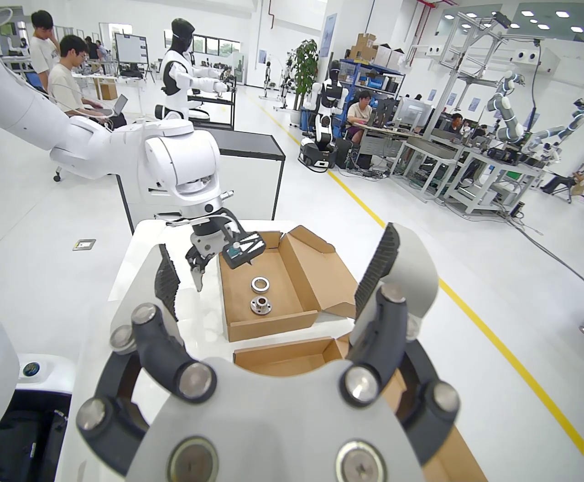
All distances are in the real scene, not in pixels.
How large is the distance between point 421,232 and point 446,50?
2863mm

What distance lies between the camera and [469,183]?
3.29 metres

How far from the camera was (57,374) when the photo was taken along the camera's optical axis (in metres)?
0.60

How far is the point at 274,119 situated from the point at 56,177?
4.16 m

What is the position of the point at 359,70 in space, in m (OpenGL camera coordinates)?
(1.324, 2.702, -3.520)

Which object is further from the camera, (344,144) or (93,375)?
(344,144)

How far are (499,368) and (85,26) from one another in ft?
28.72

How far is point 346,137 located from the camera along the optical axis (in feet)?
12.46

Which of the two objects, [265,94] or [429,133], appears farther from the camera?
[265,94]

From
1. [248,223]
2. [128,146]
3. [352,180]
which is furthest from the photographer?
[352,180]

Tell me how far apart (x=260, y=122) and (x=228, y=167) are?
429.6 cm

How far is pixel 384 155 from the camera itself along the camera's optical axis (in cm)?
398.8

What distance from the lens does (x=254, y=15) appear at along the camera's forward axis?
5.22 m

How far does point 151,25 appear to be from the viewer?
15.836 ft

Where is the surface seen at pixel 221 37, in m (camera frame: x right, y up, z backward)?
(-1.476, 4.919, -5.317)

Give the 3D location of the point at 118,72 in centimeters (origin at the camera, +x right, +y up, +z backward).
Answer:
(-335.7, 336.0, -438.4)

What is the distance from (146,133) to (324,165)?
342.3 centimetres

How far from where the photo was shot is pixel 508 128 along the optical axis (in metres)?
2.65

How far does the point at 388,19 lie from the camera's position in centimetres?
365.3

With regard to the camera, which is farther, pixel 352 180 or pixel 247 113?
pixel 247 113

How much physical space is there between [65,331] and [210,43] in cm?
676.1

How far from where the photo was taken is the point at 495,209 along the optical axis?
3304 mm

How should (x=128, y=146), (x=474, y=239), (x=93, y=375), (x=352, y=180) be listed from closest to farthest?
(x=128, y=146) < (x=93, y=375) < (x=474, y=239) < (x=352, y=180)
